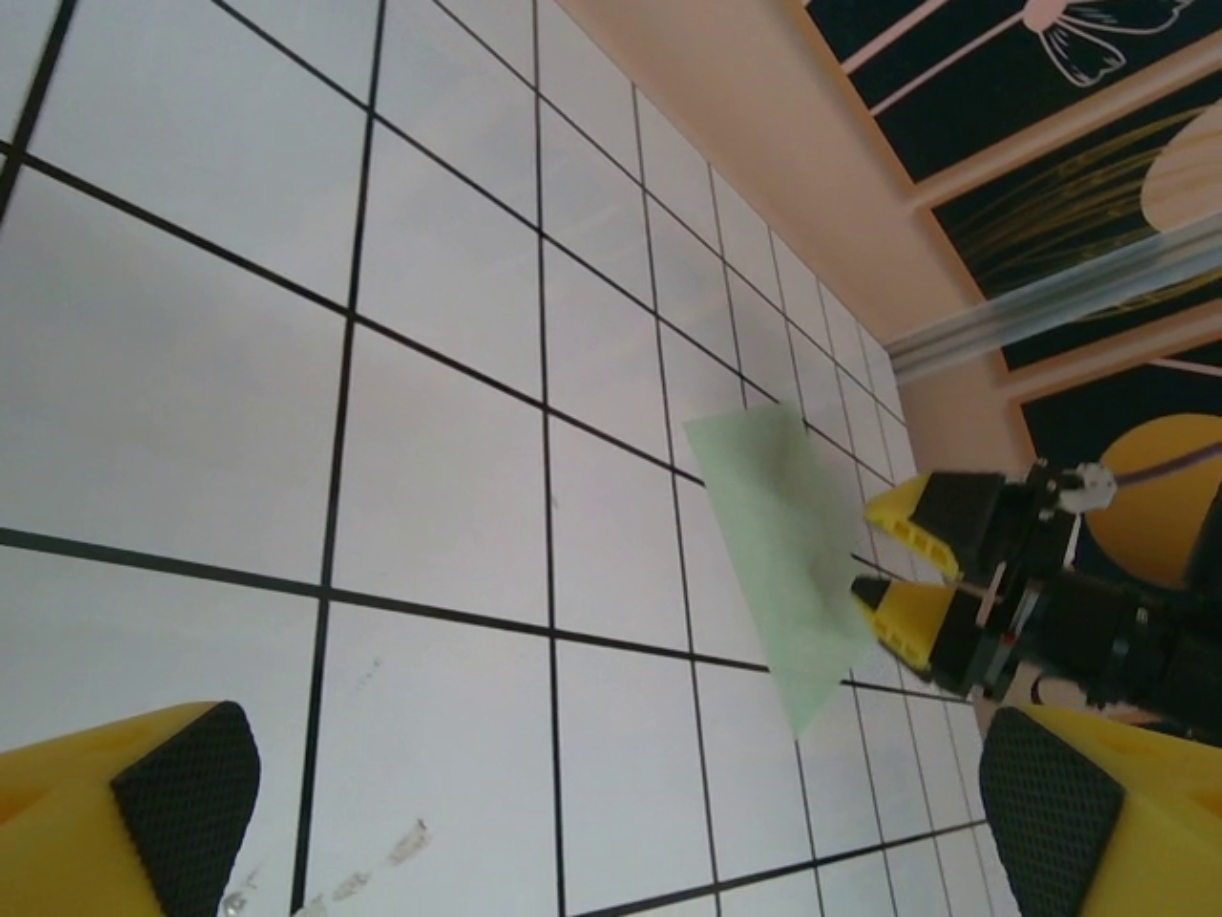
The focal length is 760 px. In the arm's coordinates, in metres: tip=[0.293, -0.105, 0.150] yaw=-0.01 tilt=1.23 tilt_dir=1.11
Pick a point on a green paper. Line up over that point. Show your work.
Green paper: at (783, 514)
Where the gripper would land: (128, 815)
Gap right in the picture: about 0.348 m
Gap up in the picture: about 0.216 m
Picture right, in the arm's axes = (cos(yaw), sin(yaw)) = (cos(-0.01), sin(-0.01)) = (1.000, -0.010)
Picture up, in the arm's axes = (-sin(yaw), cos(yaw)) = (0.010, 1.000)
Move = gap right * picture right + gap up * picture up = 0.348 * (1.000, -0.010) + 0.216 * (0.010, 1.000) = (0.350, 0.213) m
New position = tip + move = (0.293, -0.105) + (0.350, 0.213) = (0.643, 0.108) m
Length of the move = sqrt(0.350^2 + 0.213^2) = 0.410 m
Lined up already (within 0.02 m)? 0.410 >= 0.02, so no
